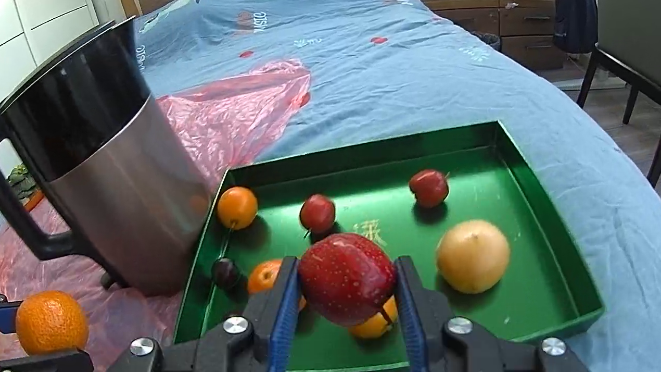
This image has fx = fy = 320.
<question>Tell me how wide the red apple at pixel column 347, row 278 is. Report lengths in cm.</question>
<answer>3.3</answer>
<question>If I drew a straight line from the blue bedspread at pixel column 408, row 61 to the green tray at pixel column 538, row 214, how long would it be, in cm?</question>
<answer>39.7</answer>
